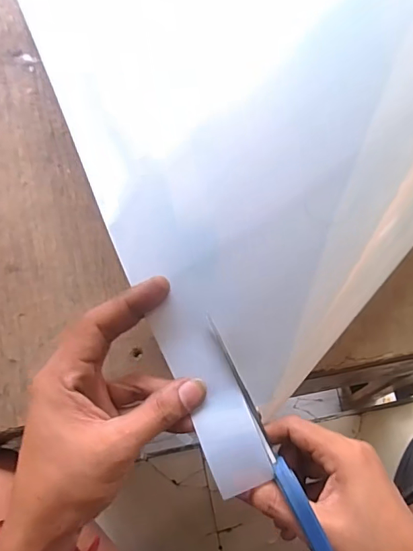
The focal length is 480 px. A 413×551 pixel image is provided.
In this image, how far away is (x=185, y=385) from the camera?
11.36 inches

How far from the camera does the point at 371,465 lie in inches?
11.07

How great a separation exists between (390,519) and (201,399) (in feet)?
0.46

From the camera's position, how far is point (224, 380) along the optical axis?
11.83 inches

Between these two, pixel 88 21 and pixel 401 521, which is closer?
pixel 401 521

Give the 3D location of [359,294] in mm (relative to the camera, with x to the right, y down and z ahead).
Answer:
(116, 19, 354)

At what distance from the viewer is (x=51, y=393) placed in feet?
0.88

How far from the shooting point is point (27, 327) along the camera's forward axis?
38.4 cm

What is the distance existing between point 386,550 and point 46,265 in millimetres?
325

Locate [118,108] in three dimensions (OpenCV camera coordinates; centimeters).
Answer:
(-5.8, -10.5, 37.9)

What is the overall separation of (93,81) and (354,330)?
25.9 centimetres

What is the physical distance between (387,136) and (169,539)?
27.00 inches

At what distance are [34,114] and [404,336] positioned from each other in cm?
35.1

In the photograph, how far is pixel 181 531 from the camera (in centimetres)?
74.7

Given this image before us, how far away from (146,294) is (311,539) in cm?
17.6

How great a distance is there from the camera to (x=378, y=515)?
10.32 inches

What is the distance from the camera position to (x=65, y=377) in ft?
0.90

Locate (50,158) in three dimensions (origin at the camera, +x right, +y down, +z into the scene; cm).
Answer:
(-12.3, -8.3, 44.0)

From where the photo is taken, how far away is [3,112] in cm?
45.0
